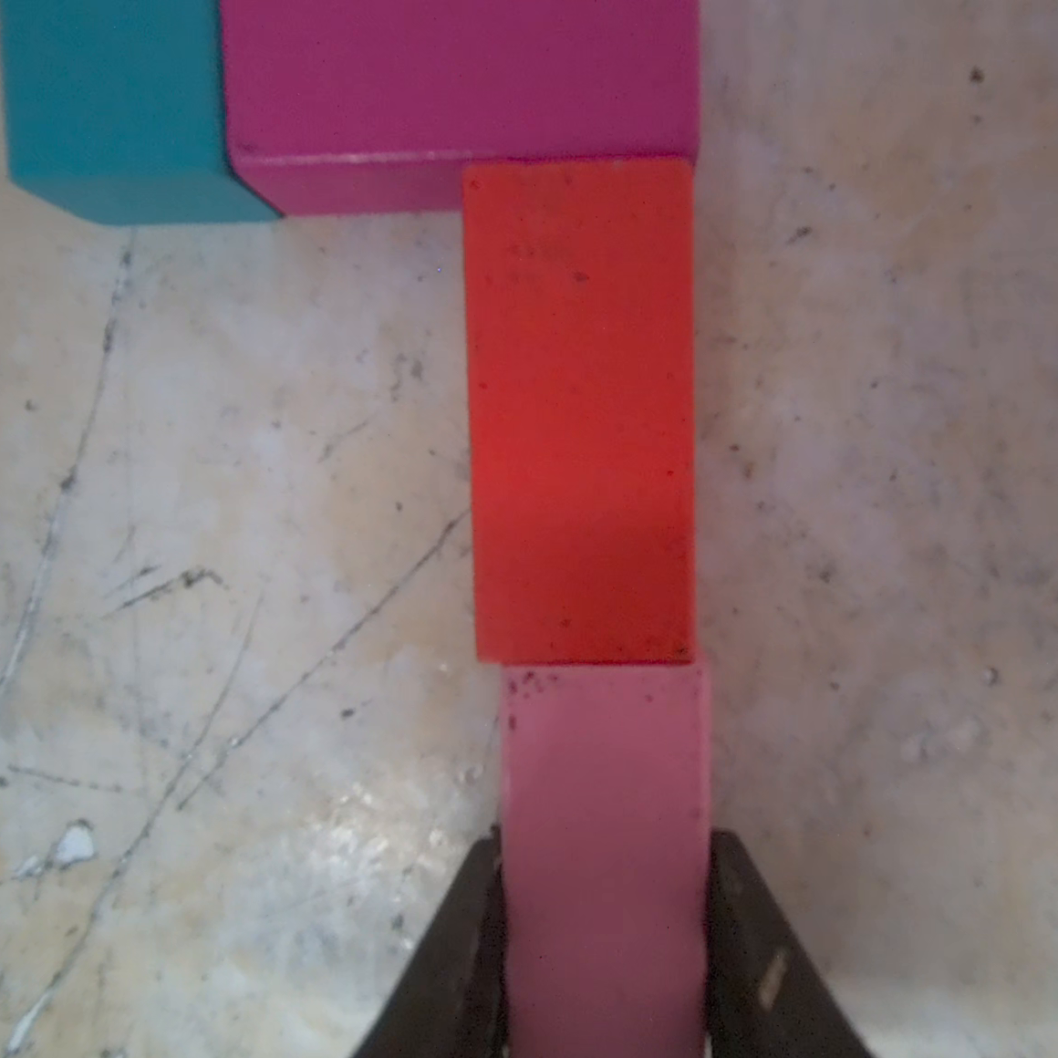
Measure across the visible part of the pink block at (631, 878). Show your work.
Physical size ~ 2.7 cm
Endpoints: (503, 880), (706, 878)
Size in the image = sqrt((706 - 503)**2 + (880 - 878)**2) = 203 px
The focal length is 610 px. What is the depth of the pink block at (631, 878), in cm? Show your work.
Distance = focal length * physical size / size in the image = 610 * 2.7 / 203 = 8.1 cm
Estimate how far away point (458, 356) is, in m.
0.094
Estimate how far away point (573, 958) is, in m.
0.083
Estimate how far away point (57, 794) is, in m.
0.101
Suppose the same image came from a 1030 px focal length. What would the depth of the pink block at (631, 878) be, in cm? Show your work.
Distance = focal length * physical size / size in the image = 1030 * 2.7 / 203 = 13.7 cm
